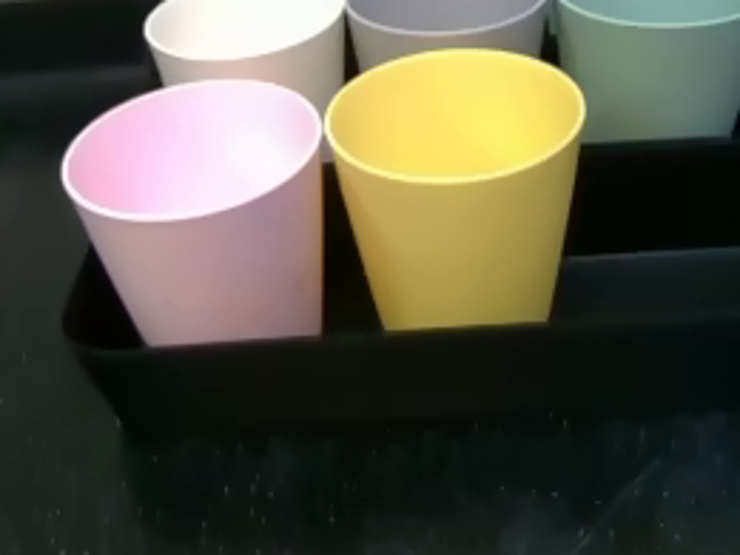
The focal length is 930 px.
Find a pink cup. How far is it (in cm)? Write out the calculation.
Location: (189, 169)
Edge pixels: (190, 83), (190, 342)
Apparent size = 342 - 83 = 259 px
Real size ≈ 8.4 cm
Depth = focal length * real size / apparent size = 930 * 8.4 / 259 = 30.2 cm
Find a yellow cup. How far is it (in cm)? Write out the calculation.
Location: (456, 120)
Edge pixels: (451, 52), (467, 322)
Apparent size = sqrt((467 - 451)^2 + (322 - 52)^2) = 270 px
Real size ≈ 8.6 cm
Depth = focal length * real size / apparent size = 930 * 8.6 / 270 = 29.6 cm
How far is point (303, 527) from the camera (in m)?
0.260
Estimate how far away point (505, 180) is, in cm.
24.3
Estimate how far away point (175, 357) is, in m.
0.269
